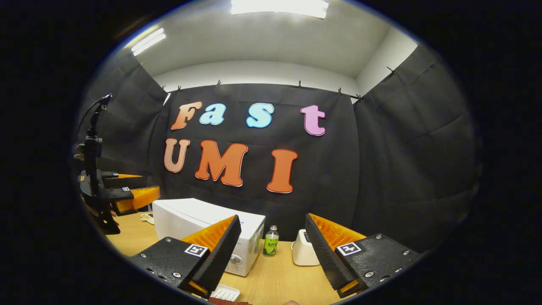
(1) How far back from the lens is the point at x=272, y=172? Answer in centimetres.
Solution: 83.7
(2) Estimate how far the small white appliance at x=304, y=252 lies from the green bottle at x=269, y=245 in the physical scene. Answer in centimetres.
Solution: 18.6
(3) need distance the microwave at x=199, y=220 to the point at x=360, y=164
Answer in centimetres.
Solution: 101.4
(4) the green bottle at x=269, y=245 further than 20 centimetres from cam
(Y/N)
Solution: Y
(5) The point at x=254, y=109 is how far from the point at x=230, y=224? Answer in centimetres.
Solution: 96.7
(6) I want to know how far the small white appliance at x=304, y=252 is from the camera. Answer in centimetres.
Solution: 39.6
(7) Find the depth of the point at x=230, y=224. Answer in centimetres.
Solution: 12.3
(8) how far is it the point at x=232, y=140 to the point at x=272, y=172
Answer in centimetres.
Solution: 37.3
